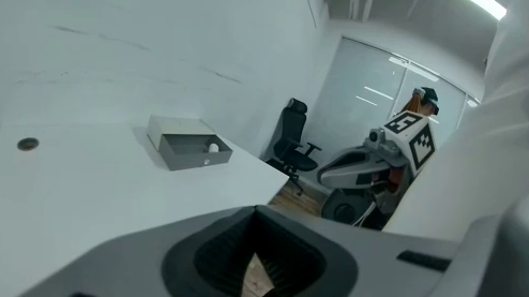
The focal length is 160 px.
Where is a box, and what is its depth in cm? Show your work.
Position in the image: (181, 142)
Edges: (152, 143), (224, 143)
Size in the image = 224 - 152 = 72 px
Actual size ≈ 26.4 cm
Depth = focal length × actual size / size in the image = 160 × 26.4 / 72 = 58.7 cm
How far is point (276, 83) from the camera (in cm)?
159.8
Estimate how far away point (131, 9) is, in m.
0.379
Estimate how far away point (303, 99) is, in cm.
250.0
